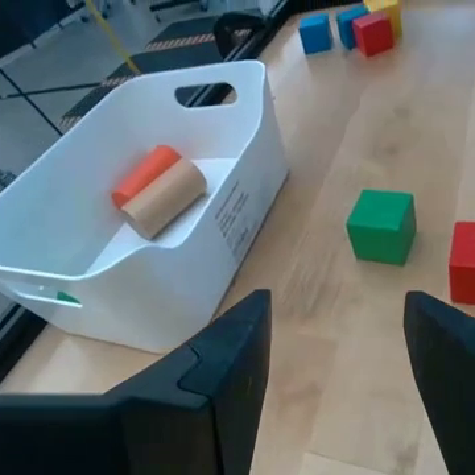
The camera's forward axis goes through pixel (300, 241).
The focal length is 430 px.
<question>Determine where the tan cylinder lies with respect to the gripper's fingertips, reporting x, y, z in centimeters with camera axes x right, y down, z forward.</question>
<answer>(-10.4, -5.6, 20.5)</answer>
